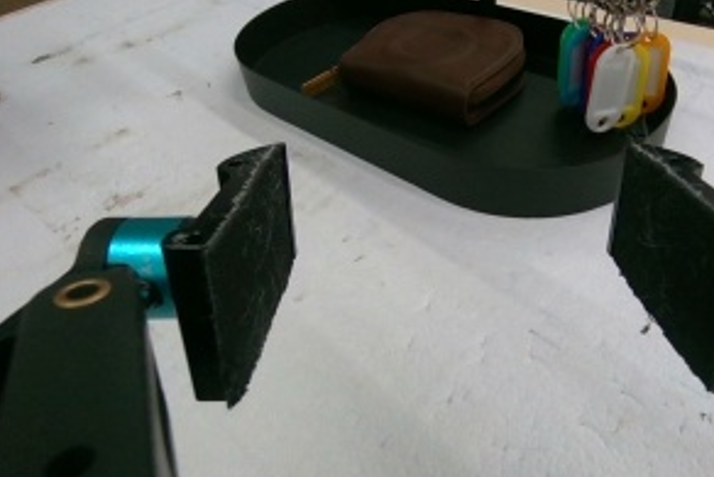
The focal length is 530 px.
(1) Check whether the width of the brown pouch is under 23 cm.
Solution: Yes
